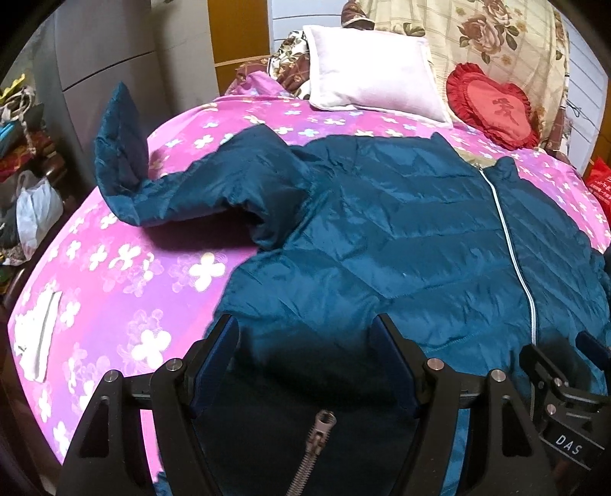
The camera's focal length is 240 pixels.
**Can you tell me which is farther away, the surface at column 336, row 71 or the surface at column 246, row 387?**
the surface at column 336, row 71

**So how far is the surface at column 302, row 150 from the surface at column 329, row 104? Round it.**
34 centimeters

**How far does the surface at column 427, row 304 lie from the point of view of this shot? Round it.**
15 centimeters

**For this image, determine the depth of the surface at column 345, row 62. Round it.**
47 centimeters

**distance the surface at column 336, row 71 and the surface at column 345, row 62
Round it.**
5 centimeters

